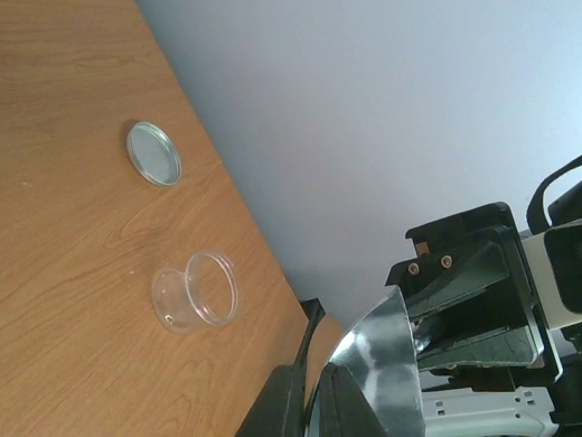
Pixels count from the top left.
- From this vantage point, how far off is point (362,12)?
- 0.662 meters
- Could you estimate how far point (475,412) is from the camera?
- 0.491 meters
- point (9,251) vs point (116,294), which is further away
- point (116,294)
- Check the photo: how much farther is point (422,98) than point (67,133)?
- 0.225 meters
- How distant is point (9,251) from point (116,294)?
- 0.107 meters
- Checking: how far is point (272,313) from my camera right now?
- 0.692 meters
